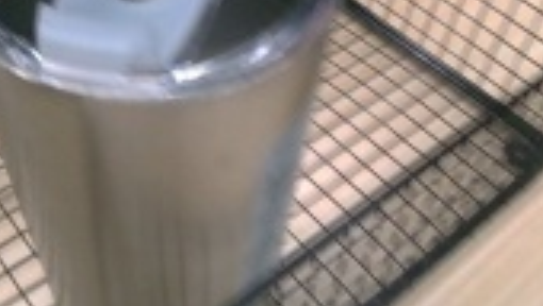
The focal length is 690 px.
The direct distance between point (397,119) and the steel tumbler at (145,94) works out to 229 millimeters.
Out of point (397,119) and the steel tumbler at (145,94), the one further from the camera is point (397,119).
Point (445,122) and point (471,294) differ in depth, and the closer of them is point (471,294).
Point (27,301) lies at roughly 287 millimeters from the camera.
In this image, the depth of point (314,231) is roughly 321 millimeters.
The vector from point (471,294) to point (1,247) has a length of 206 millimeters.
